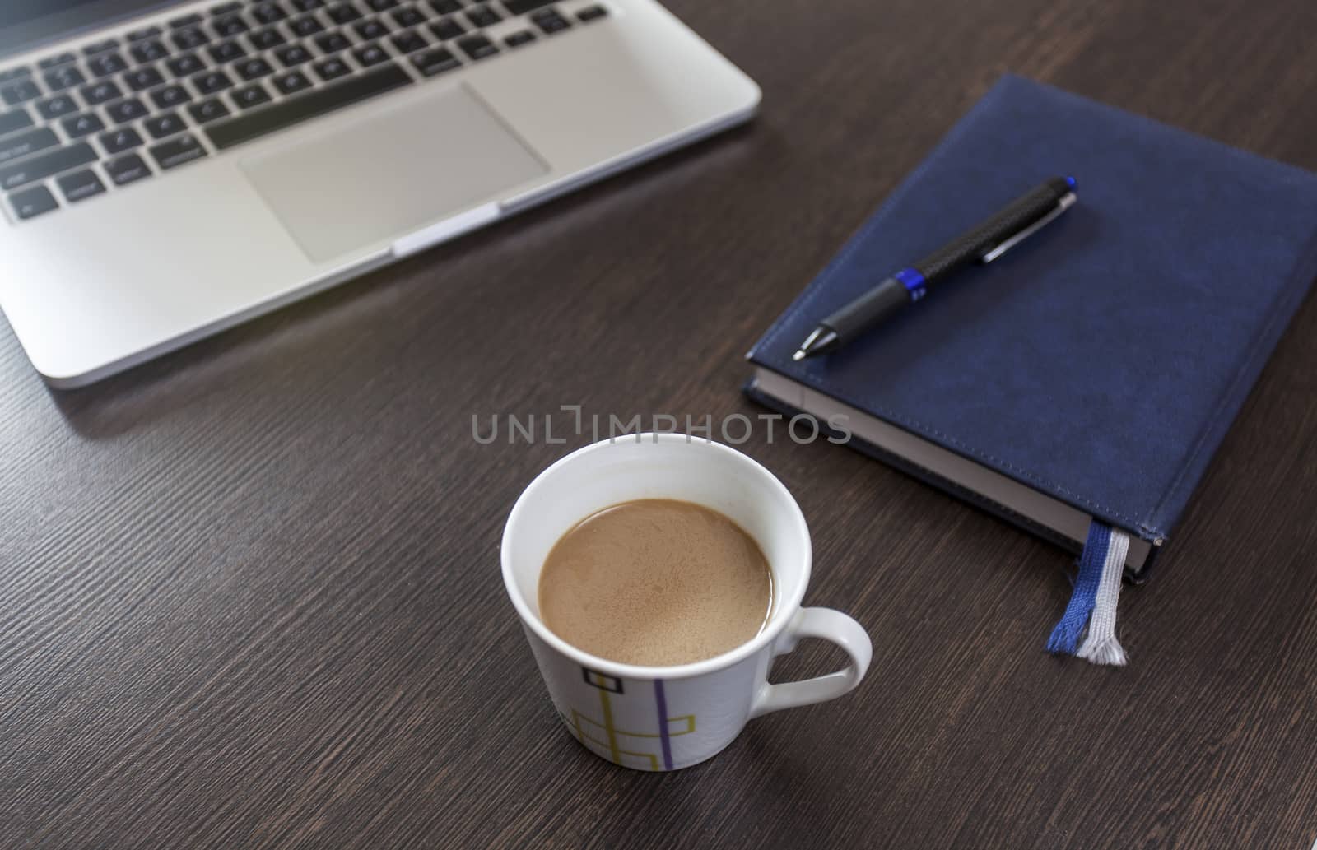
Work out how far the black pen near <942, 265> is from the camera's viewpoint. A rough figure will do.
=> 574 mm
If you stretched a string from the keyboard key near <306, 105> straight to the blue and white bookmark tassel near <1095, 600>, how long would it be? A rough figure will do.
=> 356 mm
If I'm looking through this camera, how far away is the blue and white bookmark tassel near <1095, 600>? A rough figure will do.
=> 509 mm
